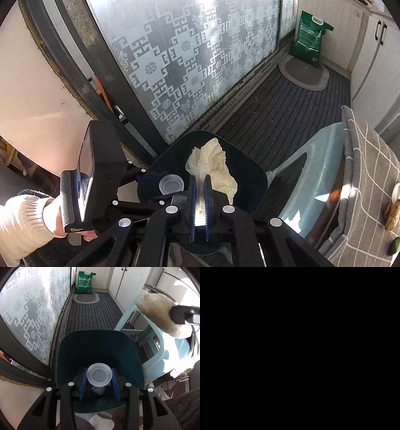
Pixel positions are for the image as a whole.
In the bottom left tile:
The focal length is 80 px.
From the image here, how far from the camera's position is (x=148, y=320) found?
173mm

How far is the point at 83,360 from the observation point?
15.00 inches

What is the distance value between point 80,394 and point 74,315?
739 mm

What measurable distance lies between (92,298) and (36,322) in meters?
0.967

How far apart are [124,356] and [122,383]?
20.7 centimetres

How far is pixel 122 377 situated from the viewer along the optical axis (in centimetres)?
9.3

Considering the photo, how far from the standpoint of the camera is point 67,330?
0.573 metres

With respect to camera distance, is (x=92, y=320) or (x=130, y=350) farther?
(x=92, y=320)

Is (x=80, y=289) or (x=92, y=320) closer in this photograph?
(x=92, y=320)

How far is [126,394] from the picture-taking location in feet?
0.218

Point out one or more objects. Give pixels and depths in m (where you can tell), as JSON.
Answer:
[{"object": "small see-through plastic lid", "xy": [99, 376]}, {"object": "light blue plastic stool", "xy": [153, 344], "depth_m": 0.480}, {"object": "frosted glass door", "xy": [31, 314]}, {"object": "small oval mat", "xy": [86, 297], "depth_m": 0.902}, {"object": "green bag", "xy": [84, 283]}, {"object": "dark striped floor", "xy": [93, 317], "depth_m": 0.695}]

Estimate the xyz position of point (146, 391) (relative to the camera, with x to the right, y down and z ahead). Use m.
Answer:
(0.052, 0.046, 0.064)

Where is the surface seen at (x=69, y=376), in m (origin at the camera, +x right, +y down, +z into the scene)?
(-0.103, 0.094, 0.244)

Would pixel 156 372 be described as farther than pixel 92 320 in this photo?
No

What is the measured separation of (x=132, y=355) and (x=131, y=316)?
1.876 feet

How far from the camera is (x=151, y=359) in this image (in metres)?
0.176

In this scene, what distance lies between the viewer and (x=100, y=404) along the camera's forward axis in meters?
0.186

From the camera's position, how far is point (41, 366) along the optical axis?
22.0 cm
